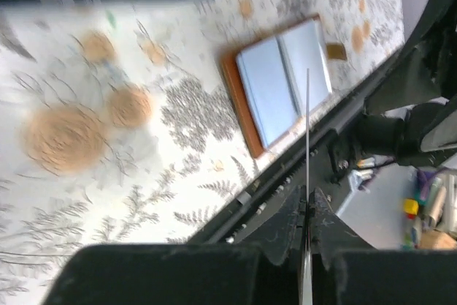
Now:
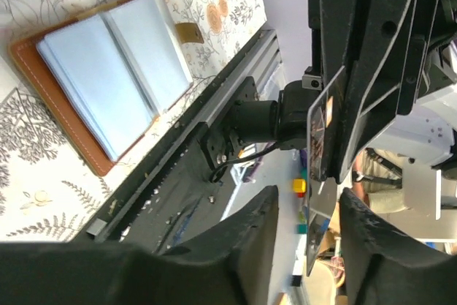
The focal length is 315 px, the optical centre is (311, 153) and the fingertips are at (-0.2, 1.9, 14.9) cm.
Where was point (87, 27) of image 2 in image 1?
[266, 45]
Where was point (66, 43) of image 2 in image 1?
[252, 57]
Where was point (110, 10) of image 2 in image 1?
[282, 33]
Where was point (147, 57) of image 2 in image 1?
[302, 71]
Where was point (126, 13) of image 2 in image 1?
[293, 35]
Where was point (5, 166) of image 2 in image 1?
[204, 138]
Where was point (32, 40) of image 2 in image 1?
[234, 54]
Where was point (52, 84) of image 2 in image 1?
[239, 86]
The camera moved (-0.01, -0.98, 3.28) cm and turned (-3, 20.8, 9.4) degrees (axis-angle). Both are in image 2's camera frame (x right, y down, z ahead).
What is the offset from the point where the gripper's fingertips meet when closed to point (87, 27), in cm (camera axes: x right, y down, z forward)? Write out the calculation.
Same point in image 1: (266, 45)
Lens distortion: small, but the shift is too small to rely on once the turn is undone
Depth by eye ~ 22.5 cm
Right of the camera ~ -16.2 cm
Down from the camera ~ -9.1 cm
Offset = (right, down, depth) - fingertips = (-16.2, -9.1, 22.5) - (-0.2, 1.9, 14.9) = (-16.0, -11.0, 7.6) cm
Between the fingers? no
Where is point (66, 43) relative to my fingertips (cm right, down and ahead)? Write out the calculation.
Same point in image 1: (252, 57)
Lens distortion: small, but the shift is too small to rely on once the turn is undone
Depth by eye ~ 20.9 cm
Right of the camera ~ -16.5 cm
Down from the camera ~ -7.4 cm
Offset = (right, down, depth) - fingertips = (-16.5, -7.4, 20.9) - (-0.2, 1.9, 14.9) = (-16.3, -9.3, 6.0) cm
Between the fingers? no
